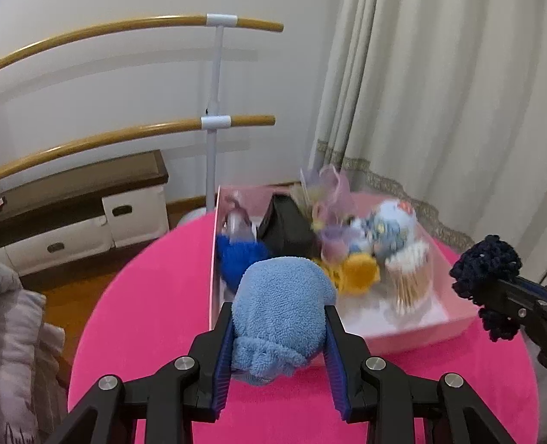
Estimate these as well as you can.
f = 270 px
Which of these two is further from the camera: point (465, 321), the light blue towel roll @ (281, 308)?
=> Point (465, 321), I'd say.
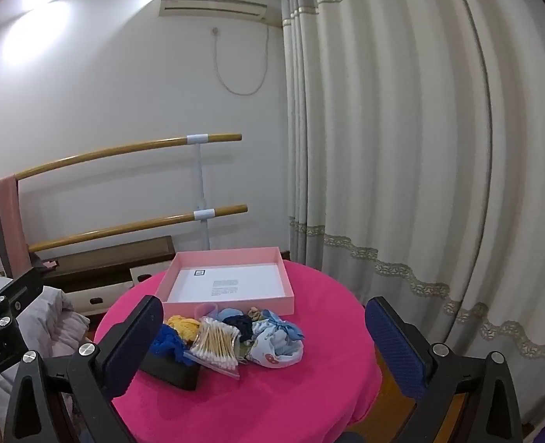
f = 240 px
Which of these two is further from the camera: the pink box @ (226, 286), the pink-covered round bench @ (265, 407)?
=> The pink box, I'd say.
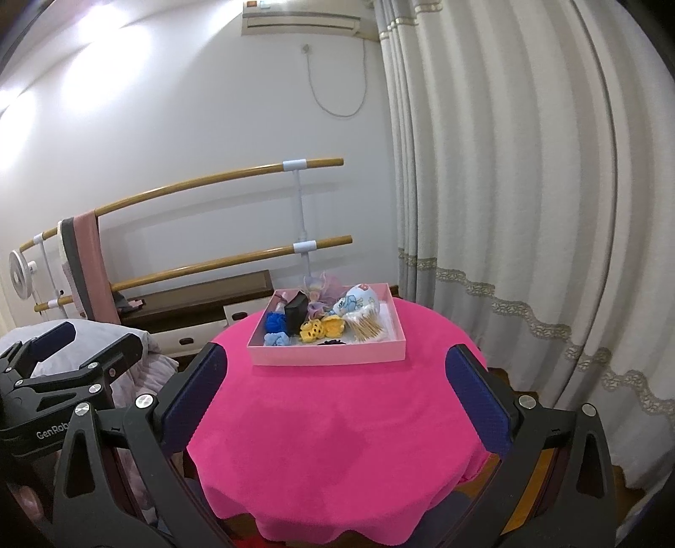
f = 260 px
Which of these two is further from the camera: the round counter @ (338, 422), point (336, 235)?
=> Point (336, 235), I'd say.
